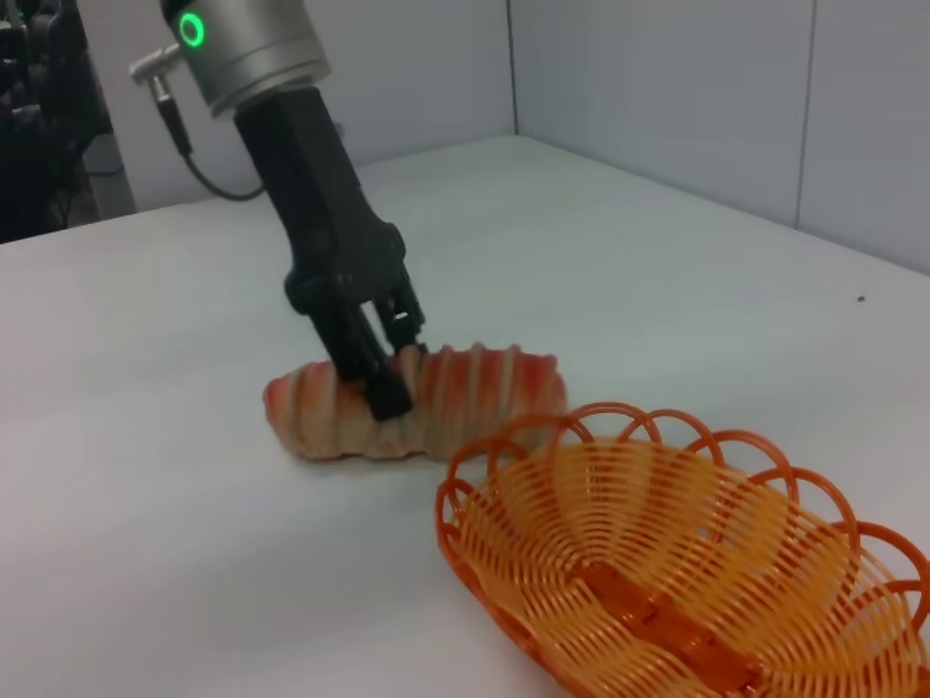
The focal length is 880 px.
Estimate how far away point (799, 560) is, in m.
0.307
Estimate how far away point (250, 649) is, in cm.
32.2
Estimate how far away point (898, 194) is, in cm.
56.1
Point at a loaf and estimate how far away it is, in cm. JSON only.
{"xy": [472, 384], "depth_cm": 40.2}
